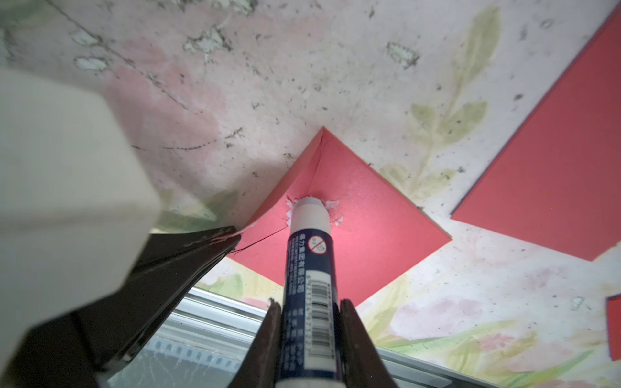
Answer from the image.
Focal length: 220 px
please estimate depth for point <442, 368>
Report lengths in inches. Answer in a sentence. Measured from the camera, point <442, 368> is 9.3 inches away.
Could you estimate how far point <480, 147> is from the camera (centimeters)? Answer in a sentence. Seen from the camera, point <480, 147> lies at a depth of 11.1 centimeters.
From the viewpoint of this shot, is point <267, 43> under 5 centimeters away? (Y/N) N.
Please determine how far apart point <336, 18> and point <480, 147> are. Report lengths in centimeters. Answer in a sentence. Between point <336, 18> and point <480, 147>, the distance is 9.1 centimeters.
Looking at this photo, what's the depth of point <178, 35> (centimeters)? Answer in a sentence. The distance from the camera to point <178, 35> is 9.3 centimeters.
